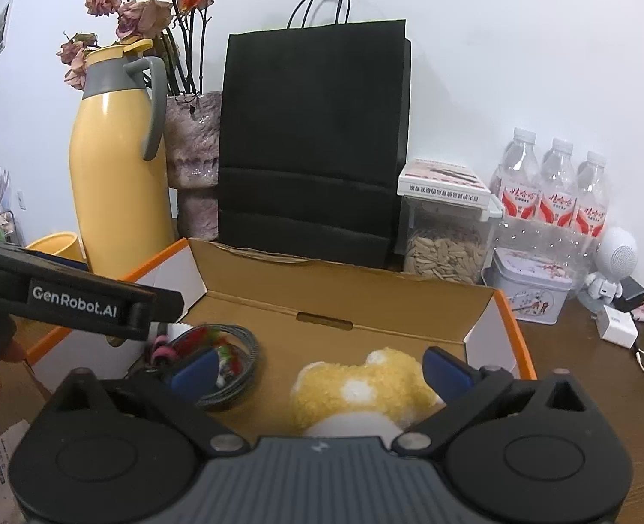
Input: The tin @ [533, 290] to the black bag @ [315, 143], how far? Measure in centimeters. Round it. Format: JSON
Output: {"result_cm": 32}
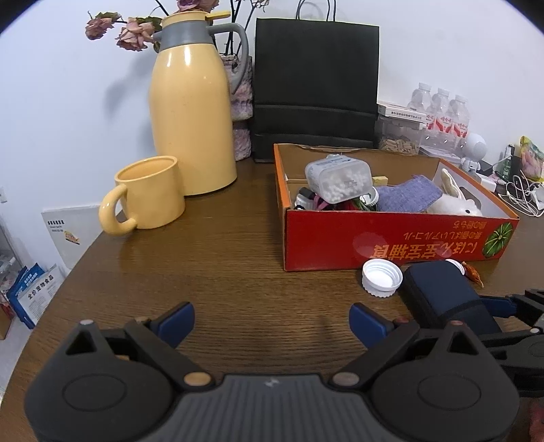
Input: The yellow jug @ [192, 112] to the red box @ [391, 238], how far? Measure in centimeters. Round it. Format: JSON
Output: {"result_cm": 31}
